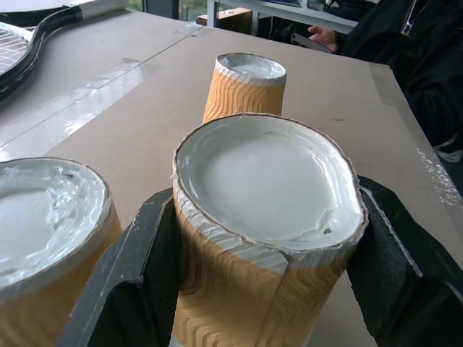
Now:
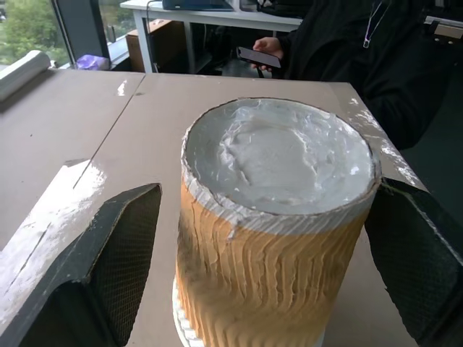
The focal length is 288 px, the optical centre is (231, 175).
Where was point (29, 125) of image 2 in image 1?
[101, 36]
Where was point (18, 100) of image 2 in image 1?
[97, 22]
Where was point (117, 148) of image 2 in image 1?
[164, 60]
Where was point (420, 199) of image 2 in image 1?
on the gripper
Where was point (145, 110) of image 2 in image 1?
[195, 45]
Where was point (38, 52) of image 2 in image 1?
out of view
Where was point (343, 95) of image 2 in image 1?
[377, 71]
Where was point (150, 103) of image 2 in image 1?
[200, 41]
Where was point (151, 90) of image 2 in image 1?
[204, 35]
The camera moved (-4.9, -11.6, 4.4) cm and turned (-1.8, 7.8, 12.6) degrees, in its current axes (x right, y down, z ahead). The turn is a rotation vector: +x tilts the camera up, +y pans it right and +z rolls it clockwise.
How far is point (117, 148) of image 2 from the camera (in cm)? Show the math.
Match in image 1: (164, 60)
Lens distortion: small
Without the rotation = (164, 60) rotated by (1.8, -7.8, -12.6) degrees = (94, 67)
Shift in y = 67 - 148 = -81 px
Pixels from centre = 67 - 175 = -108 px
Depth = (focal length × move down - pixels from centre × move ahead) / shift = (288 × (-11.6) - (-108) × 4.4) / (-81) = (-3340.8 - (-475.2)) / (-81) = -2865.6 / (-81) = 35.4 cm
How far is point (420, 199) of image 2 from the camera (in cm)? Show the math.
Match in image 1: it moves with the camera, so can't triangulate
Depth ≈ 7.2 cm
